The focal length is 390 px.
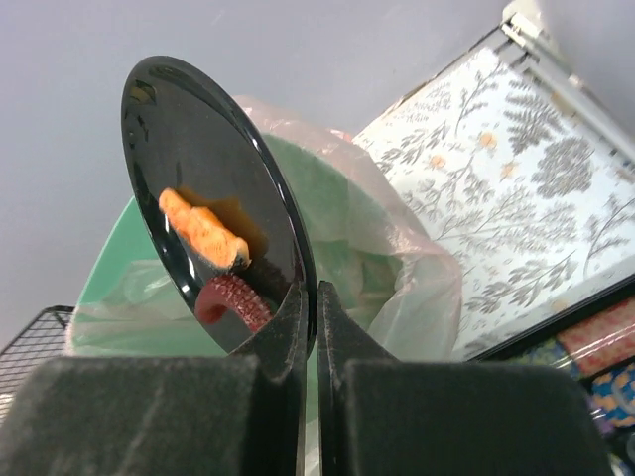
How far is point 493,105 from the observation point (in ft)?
1.451

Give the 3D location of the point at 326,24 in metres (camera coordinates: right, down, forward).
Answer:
(0.008, -0.198, 0.351)

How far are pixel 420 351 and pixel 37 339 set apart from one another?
54.1 centimetres

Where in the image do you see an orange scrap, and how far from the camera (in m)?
[203,230], 0.180 m

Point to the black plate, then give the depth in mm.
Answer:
(189, 139), 170 mm

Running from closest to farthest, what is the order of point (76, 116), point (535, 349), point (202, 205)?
point (202, 205)
point (76, 116)
point (535, 349)

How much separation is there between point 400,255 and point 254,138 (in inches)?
3.65

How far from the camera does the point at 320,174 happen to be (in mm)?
223

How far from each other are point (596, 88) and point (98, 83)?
1.509 feet

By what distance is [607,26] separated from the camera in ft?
1.088

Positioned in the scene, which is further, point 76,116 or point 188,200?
point 76,116

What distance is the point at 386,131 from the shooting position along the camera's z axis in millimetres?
497

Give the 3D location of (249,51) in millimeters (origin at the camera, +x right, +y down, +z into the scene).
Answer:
(-59, -165, 333)

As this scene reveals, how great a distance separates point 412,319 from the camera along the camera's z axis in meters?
0.178

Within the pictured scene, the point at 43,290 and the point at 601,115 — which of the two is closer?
the point at 601,115

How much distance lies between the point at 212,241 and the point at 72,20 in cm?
19.7

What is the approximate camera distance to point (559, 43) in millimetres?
412

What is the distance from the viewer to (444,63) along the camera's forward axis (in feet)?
1.579

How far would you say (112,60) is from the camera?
0.929 feet
